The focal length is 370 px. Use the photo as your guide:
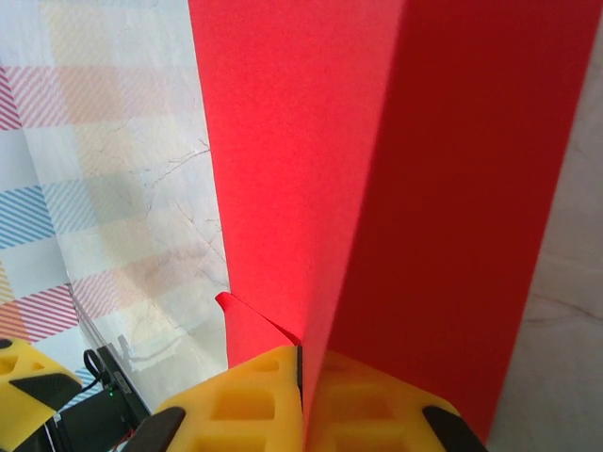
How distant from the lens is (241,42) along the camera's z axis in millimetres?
96

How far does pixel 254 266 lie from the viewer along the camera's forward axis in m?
0.12

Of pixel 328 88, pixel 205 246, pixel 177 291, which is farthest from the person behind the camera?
pixel 177 291

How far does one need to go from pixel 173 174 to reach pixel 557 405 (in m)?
0.14

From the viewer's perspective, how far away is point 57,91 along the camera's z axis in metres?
0.28

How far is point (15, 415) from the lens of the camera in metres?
0.17

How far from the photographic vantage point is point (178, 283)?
0.19m

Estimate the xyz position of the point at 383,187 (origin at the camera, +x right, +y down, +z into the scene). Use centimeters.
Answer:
(1.7, -0.8, 7.0)

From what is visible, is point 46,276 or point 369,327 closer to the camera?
point 369,327

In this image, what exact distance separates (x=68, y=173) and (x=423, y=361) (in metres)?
0.37

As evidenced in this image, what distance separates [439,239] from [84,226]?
1.212ft

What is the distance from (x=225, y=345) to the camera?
0.17 meters

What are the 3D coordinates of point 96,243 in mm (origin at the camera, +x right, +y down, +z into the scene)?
(-180, 14, 331)

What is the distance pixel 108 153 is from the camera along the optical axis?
0.22 meters

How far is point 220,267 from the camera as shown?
14.7 cm

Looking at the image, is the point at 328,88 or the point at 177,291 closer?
the point at 328,88

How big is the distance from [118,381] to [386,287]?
0.44m

